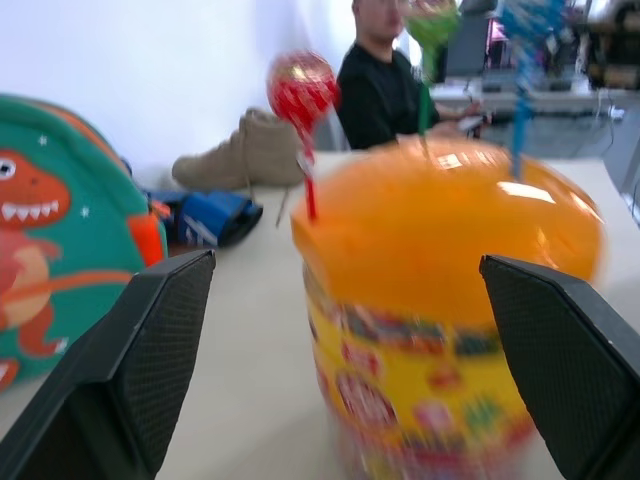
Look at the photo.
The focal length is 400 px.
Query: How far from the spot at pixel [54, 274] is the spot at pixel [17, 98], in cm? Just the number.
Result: 18
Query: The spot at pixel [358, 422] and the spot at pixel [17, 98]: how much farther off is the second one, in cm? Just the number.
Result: 20
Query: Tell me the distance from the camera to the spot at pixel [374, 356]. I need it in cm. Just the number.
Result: 15
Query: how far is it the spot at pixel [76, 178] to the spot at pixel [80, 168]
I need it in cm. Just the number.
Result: 1
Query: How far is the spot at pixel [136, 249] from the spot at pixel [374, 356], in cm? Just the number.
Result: 33
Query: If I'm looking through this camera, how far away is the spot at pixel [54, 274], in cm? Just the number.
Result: 37
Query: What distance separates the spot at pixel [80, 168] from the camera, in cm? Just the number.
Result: 39
